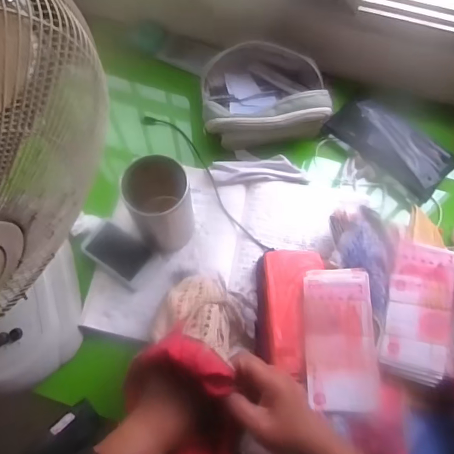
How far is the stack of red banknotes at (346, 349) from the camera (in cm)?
56.4
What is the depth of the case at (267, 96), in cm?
73.7
